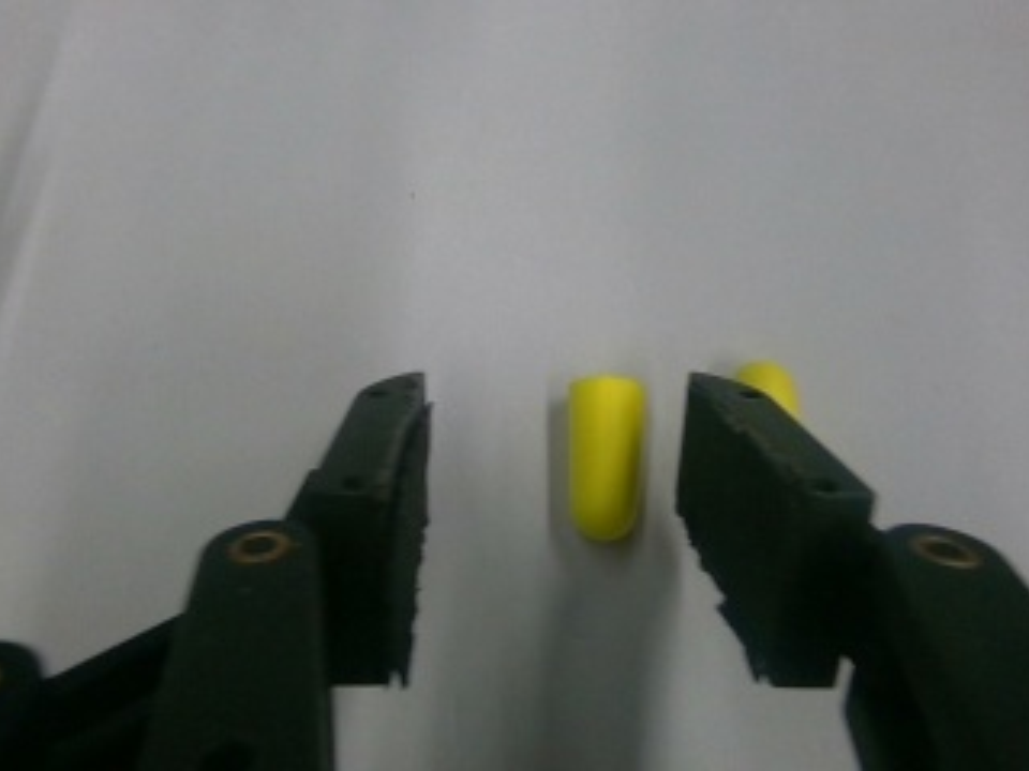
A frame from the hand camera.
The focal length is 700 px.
> Can I get the width of the small yellow foam cylinder at 606,396 in centimeters? Tell me briefly.
I'd put it at 1.1 cm.
> What is the real-world size of the small yellow foam cylinder at 606,396 at its longest in centimeters? Tell me briefly.
About 2.5 cm, I think.
> Can you tell how far the small yellow foam cylinder at 606,396 is from the camera in centimeters? Tell me briefly.
I'd say 11.1 cm.
